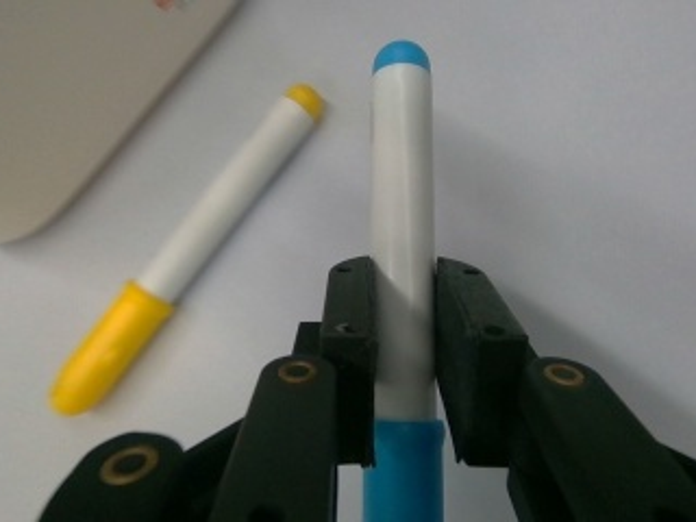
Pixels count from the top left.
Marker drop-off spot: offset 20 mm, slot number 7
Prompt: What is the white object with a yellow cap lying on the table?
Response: A marker pen

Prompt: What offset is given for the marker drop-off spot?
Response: The offset given for the marker drop-off spot is 20 mm.

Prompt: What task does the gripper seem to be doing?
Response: Picking up or placing a marker

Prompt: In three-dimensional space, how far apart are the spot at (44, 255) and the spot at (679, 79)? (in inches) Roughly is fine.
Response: 9

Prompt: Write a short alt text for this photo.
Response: A black gripper holds a blue and white marker above a white surface, with a yellow and white marker lying nearby.

